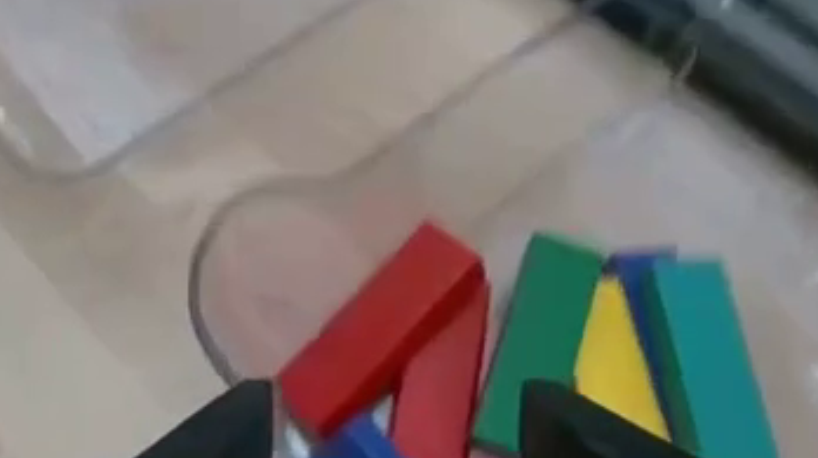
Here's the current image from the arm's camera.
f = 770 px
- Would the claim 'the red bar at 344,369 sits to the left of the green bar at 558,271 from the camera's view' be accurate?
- yes
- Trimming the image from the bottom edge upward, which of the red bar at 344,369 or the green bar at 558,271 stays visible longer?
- the green bar
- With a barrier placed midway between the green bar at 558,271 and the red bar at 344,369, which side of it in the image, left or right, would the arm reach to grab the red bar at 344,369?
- left
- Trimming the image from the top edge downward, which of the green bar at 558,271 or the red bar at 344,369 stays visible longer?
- the red bar
